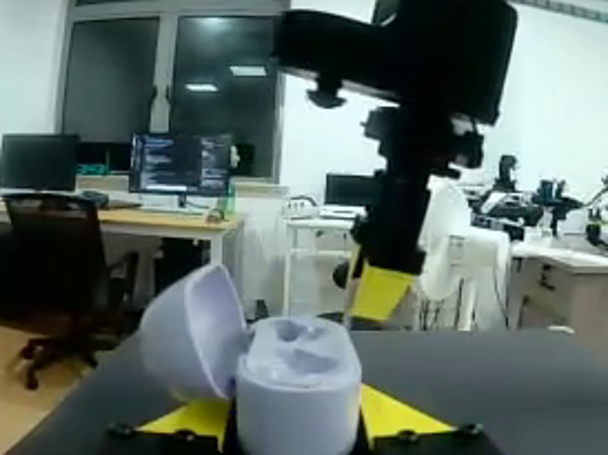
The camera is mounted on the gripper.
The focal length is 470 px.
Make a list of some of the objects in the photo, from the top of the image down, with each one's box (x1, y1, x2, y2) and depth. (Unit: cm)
- computer monitor: [129, 133, 231, 198]; 251.4 cm
- computer monitor: [324, 173, 377, 209]; 263.5 cm
- black office chair: [4, 191, 138, 388]; 173.8 cm

